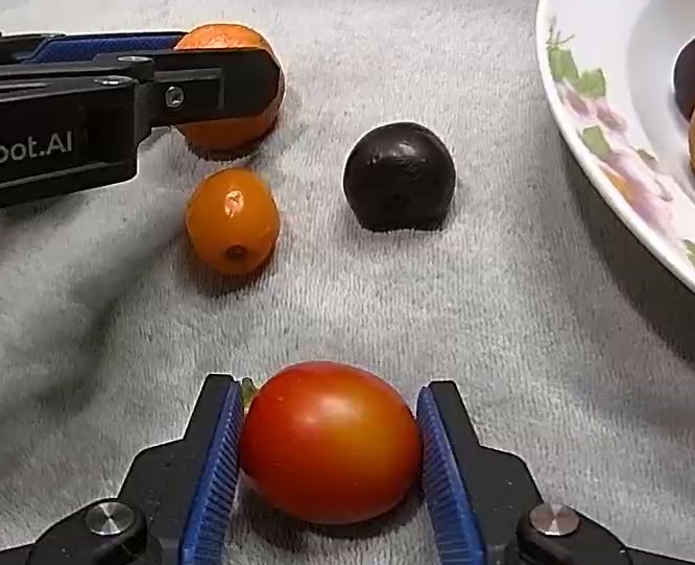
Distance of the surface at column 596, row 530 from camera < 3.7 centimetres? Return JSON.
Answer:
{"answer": false}
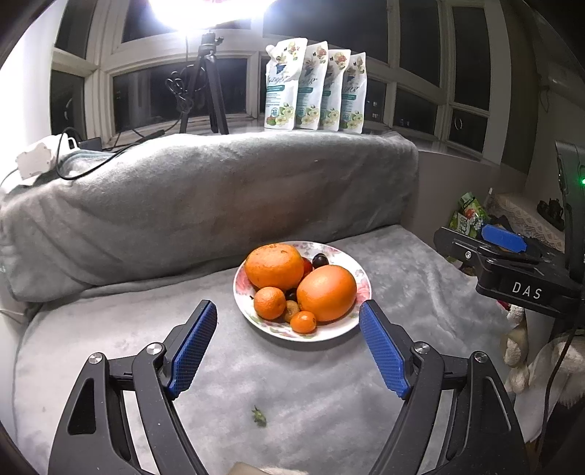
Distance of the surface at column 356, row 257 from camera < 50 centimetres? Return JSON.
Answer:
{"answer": true}
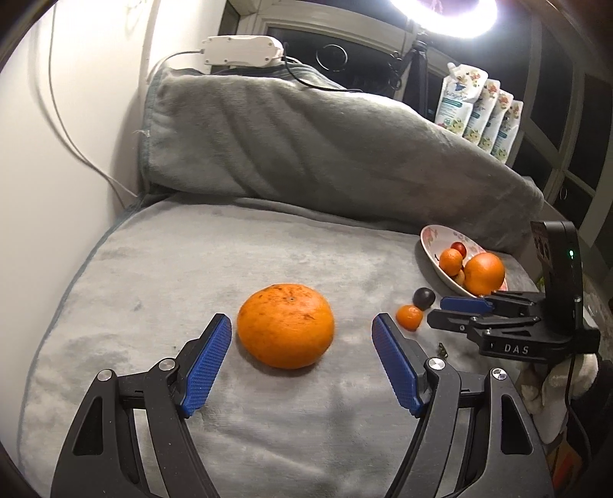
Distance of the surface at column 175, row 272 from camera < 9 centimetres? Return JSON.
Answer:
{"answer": false}
